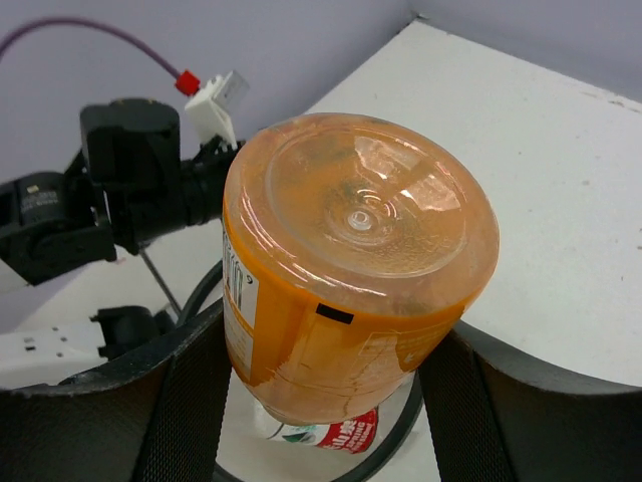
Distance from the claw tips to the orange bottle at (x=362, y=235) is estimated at 6.7 cm.
